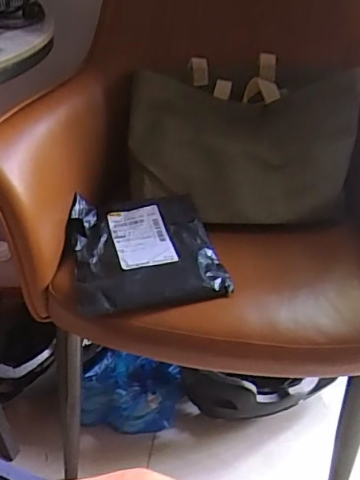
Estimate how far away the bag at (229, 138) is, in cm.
79.8
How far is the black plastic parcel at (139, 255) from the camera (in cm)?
68.3
